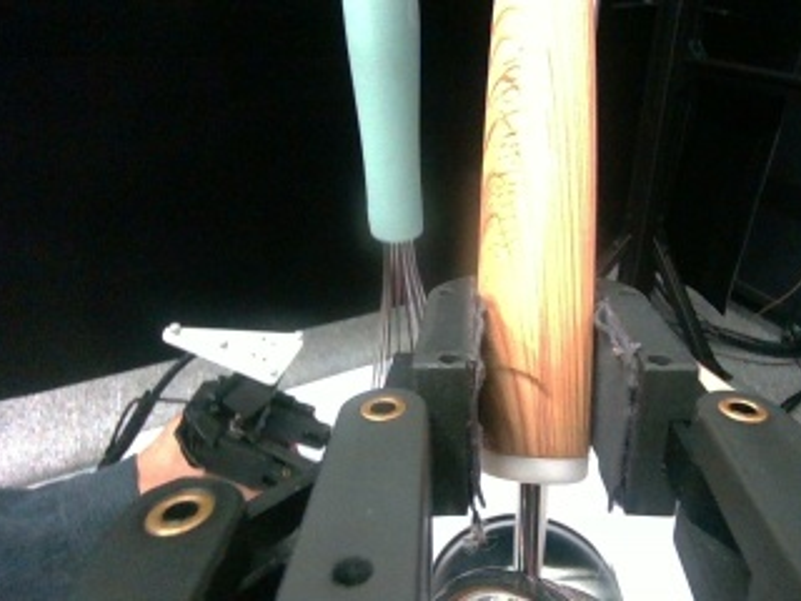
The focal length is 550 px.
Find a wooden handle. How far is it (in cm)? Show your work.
Position in the image: (539, 159)
Edges: (482, 228), (595, 230)
Size in pixels = sqrt((595 - 482)^2 + (230 - 228)^2) = 113 px
Physical size ≈ 2.3 cm
Depth = focal length * physical size / size in pixels = 550 * 2.3 / 113 = 11.2 cm
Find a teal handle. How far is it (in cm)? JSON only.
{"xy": [379, 46], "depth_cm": 16.8}
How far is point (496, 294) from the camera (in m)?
0.11
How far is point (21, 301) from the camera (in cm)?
109.7
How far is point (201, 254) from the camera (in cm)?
121.0
